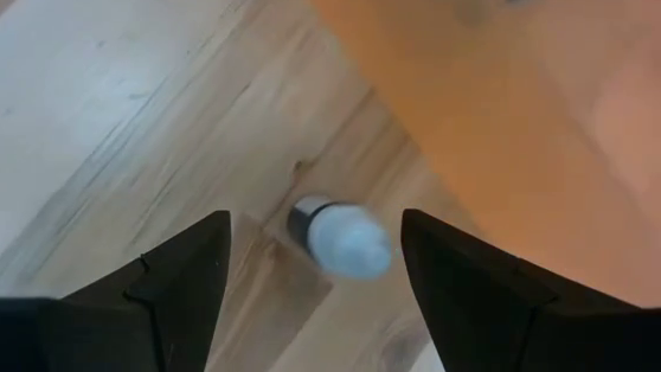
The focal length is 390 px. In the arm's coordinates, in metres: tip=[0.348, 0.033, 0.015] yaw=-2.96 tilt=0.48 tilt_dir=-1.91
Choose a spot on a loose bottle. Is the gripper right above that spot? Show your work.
Loose bottle: at (340, 236)
Going straight down, the gripper lands at: (320, 229)
Gap right in the image ≈ -0.001 m
Gap up in the image ≈ -0.001 m
Image right, in the arm's axes = (cos(yaw), sin(yaw)) = (cos(-2.96), sin(-2.96)) = (-0.984, -0.181)
Image up, in the arm's axes = (-sin(yaw), cos(yaw)) = (0.181, -0.984)
Move = gap right * image right + gap up * image up = -0.001 * (-0.984, -0.181) + (-0.001) * (0.181, -0.984) = (0.001, 0.001) m
Goal = tip + move = (0.348, 0.033) + (0.001, 0.001) = (0.349, 0.034) m
Distance to move = sqrt(0.001^2 + 0.001^2) = 0.001 m
Lined up (within 0.02 m)? 0.001 < 0.02, so yes
